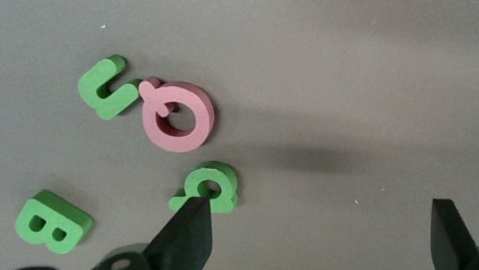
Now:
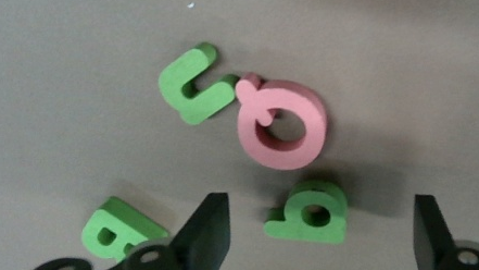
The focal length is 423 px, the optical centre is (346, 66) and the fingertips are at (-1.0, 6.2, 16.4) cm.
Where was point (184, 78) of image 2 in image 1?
[98, 82]
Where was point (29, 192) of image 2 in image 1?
out of view
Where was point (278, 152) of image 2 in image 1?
[175, 138]
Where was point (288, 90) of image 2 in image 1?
[179, 88]
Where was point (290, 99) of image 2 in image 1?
[181, 94]
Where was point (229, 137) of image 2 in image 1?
[136, 128]
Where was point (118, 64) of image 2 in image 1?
[46, 75]
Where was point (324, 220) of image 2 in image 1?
[216, 192]
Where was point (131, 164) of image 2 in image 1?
[58, 159]
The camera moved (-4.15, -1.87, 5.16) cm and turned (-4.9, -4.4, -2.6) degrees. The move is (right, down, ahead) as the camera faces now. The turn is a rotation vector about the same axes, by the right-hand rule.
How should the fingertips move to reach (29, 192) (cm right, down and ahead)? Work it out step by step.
In image 1: out of view, so can't triangulate
Depth by eye ≈ 18.2 cm
Right of the camera ≈ -13.8 cm
Down from the camera ≈ 5.5 cm
Offset = (right, down, depth) - fingertips = (-13.8, 5.5, 18.2) - (-1.0, 6.2, 16.4) = (-12.8, -0.7, 1.8) cm
If I closed now, would that point be between the fingertips? no
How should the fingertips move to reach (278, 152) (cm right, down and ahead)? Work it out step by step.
In image 1: (175, 138)
Lens distortion: small
Corrected for the turn = (175, 138) rotated by (4.9, 4.4, 2.6) degrees = (211, 93)
Disparity in x = 211 - 278 = -67 px
Pixels from centre = 211 - 346 = -135 px
Depth = (focal length × move right - pixels from centre × move ahead) / disparity = (423 × (-4.15) - (-135) × 5.16) / (-67) = (-1755.45 - (-696.6)) / (-67) = -1058.85 / (-67) = 15.8 cm
Right of the camera = (x - centre x) × depth / focal length = (278 - 346) × 15.8 / 423 = -2.5 cm
Down from the camera = (y - centre y) × depth / focal length = (152 - 66) × 15.8 / 423 = 3.2 cm
Offset = (right, down, depth) - fingertips = (-2.5, 3.2, 15.8) - (-1.0, 6.2, 16.4) = (-1.5, -3.0, -0.6) cm
If I closed now, would that point be between the fingertips? no
